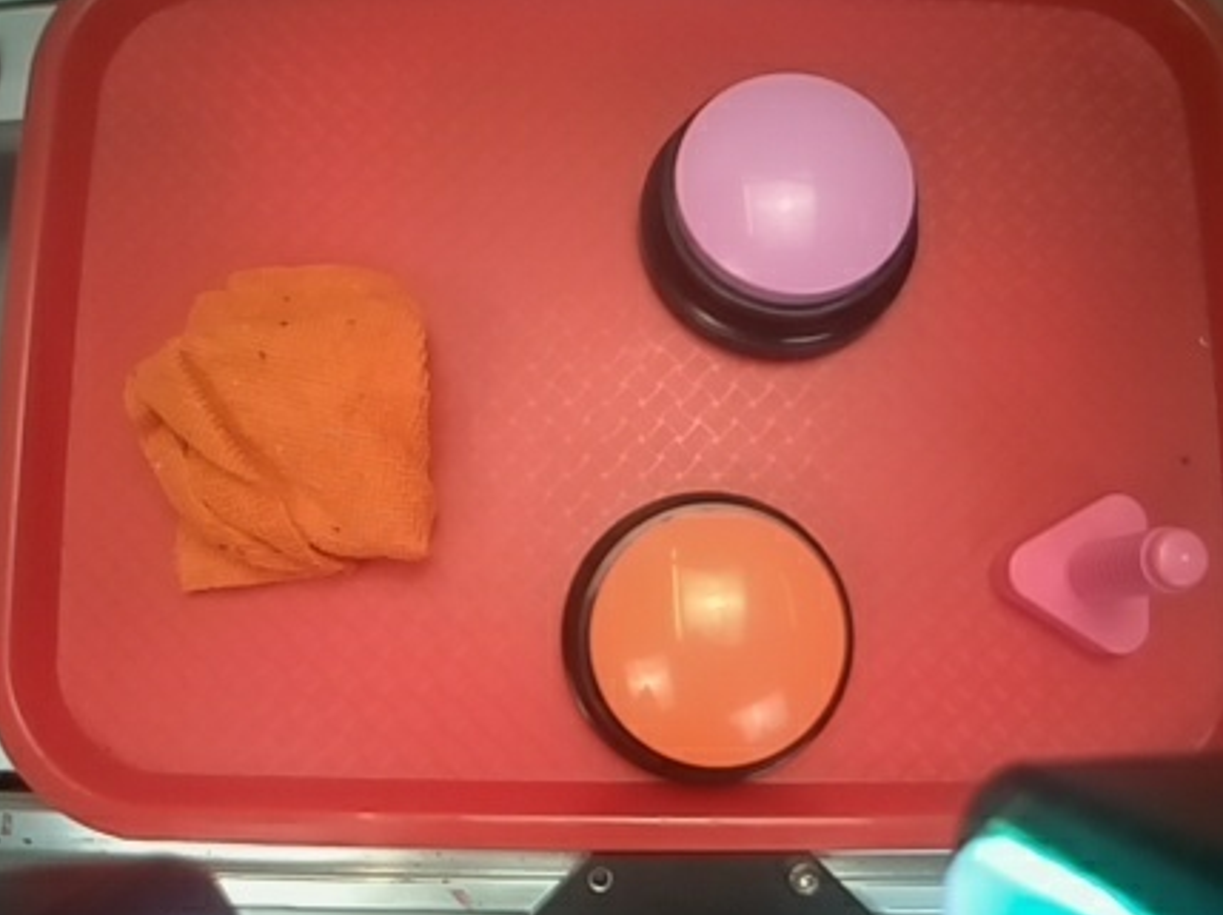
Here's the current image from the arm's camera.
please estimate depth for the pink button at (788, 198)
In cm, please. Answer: It's 26.8 centimetres away.
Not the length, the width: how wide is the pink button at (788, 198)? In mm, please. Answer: My estimate is 70 millimetres.
